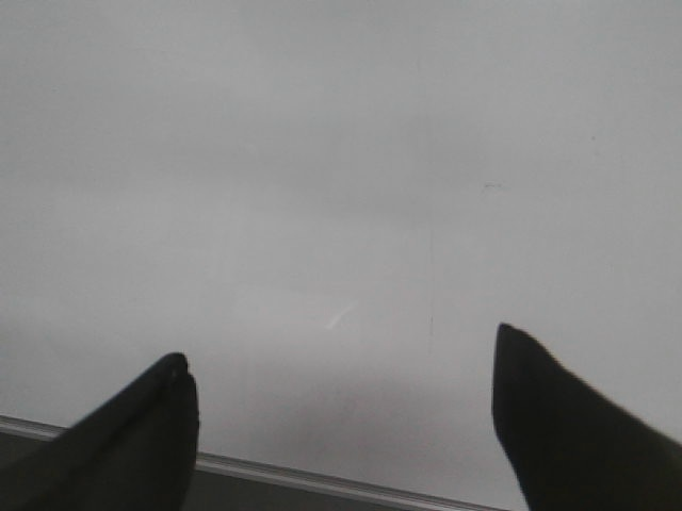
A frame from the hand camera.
* **range to the board near (x=321, y=160):** 0.292m
* **point-to-point distance the spot at pixel (x=637, y=208)–the board near (x=321, y=160):** 0.169m
* **camera-to-spot at pixel (x=659, y=209) distance:** 0.276m
